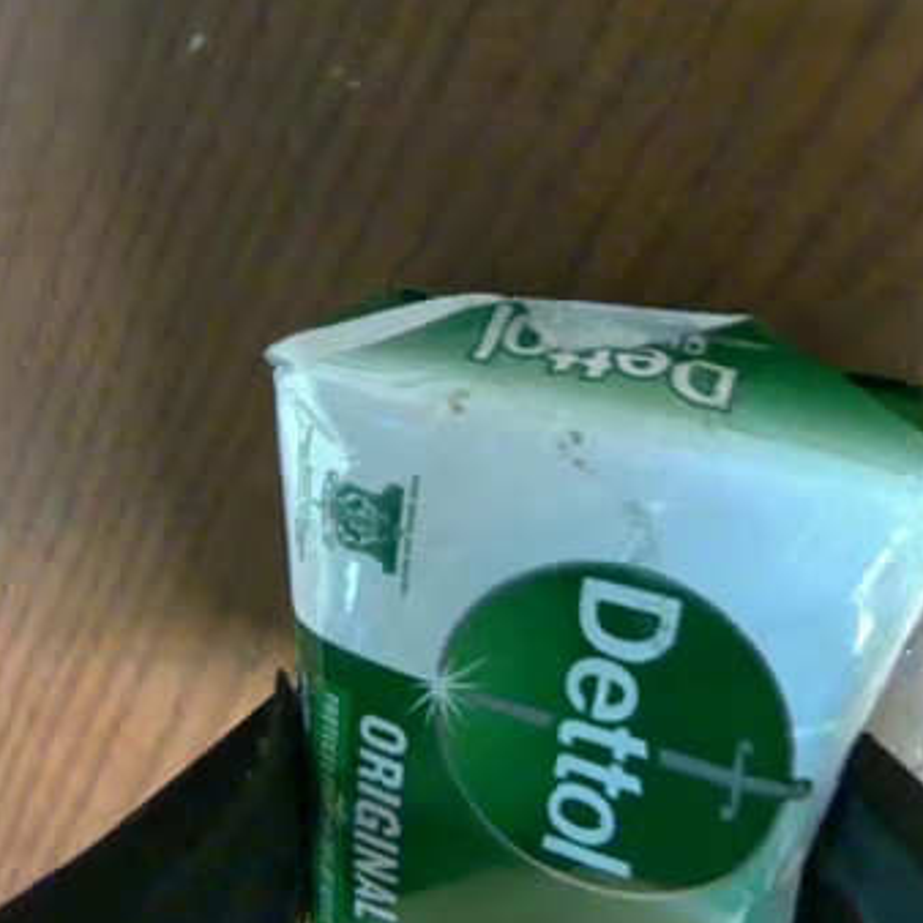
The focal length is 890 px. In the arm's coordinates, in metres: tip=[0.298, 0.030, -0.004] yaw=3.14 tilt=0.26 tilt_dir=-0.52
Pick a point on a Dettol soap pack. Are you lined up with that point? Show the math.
Dettol soap pack: pixel (585, 689)
Going straight down, the gripper lands at: (547, 763)
Gap right in the picture ≈ 0.008 m
Gap up in the picture ≈ 0.022 m
Picture right, in the arm's axes = (cos(yaw), sin(yaw)) = (cos(3.14), sin(3.14)) = (-1.000, 0.002)
Picture up, in the arm's axes = (-sin(yaw), cos(yaw)) = (-0.002, -1.000)
Move = gap right · picture right + gap up · picture up = 0.008 · (-1.000, 0.002) + 0.022 · (-0.002, -1.000) = (-0.008, -0.022) m
Goal = tip + move = (0.298, 0.030) + (-0.008, -0.022) = (0.290, 0.008) m
Distance to move = √((-0.008)² + (-0.022)²) = 0.023 m
Lined up (within 0.02 m)? 0.023 ≥ 0.02, so no
